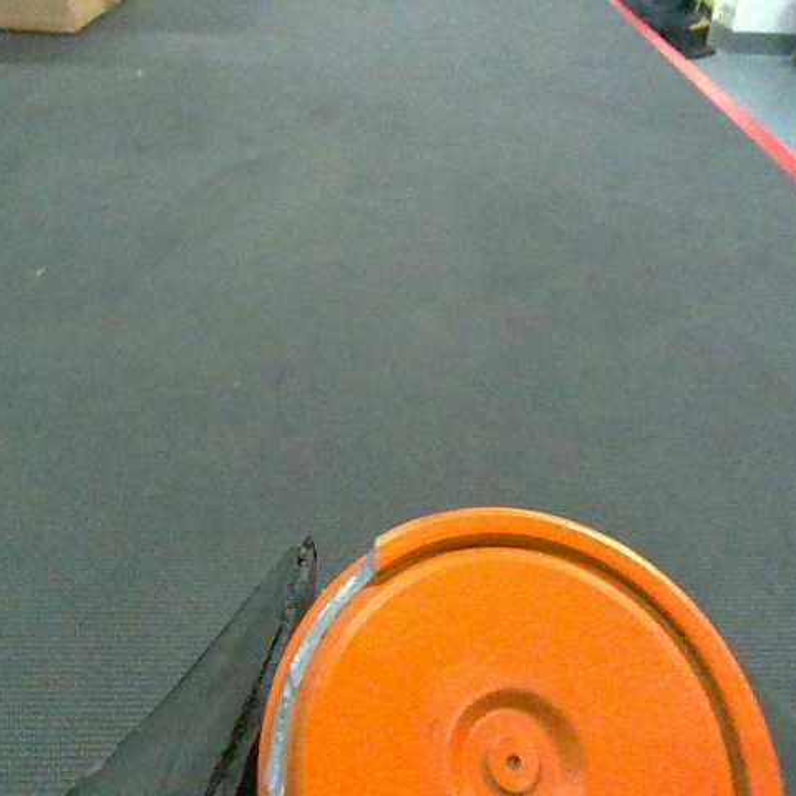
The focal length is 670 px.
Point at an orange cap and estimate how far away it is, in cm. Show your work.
Location: (516, 665)
Endpoints: (286, 651), (730, 651)
Apparent span = 730 − 286 = 444 px
True span ≈ 4.4 cm
Depth = focal length × true span ÷ apparent span = 670 × 4.4 ÷ 444 = 6.6 cm
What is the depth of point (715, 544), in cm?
30.7
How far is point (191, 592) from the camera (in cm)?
27.6
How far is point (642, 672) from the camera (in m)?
0.066
